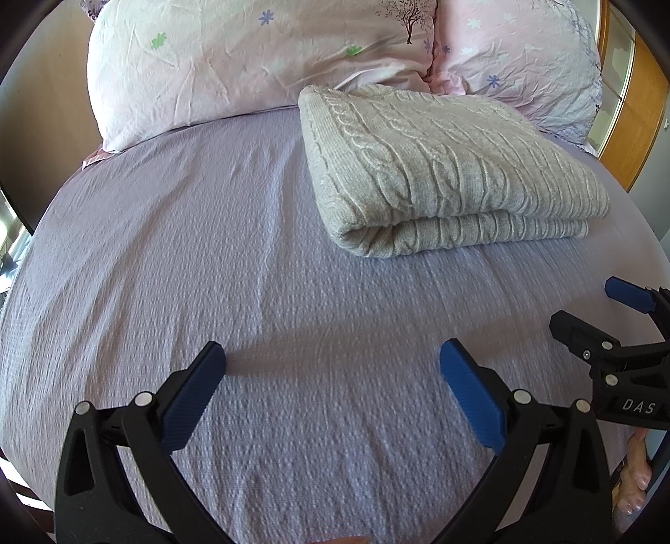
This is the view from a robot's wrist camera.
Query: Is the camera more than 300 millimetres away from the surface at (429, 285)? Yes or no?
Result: no
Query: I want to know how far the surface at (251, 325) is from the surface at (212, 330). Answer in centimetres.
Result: 2.2 centimetres
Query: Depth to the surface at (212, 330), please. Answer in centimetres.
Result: 12.1 centimetres
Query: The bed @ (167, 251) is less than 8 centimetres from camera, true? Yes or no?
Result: no
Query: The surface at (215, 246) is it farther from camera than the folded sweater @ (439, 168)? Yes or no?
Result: yes
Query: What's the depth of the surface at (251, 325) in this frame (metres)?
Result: 0.124 metres
